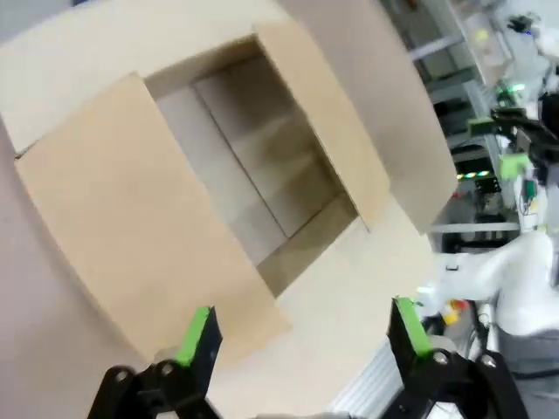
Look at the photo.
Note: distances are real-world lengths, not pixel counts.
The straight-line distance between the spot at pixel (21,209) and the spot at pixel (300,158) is 366 mm.
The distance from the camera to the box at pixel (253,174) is 405 mm.
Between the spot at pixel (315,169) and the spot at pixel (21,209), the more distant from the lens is the spot at pixel (315,169).
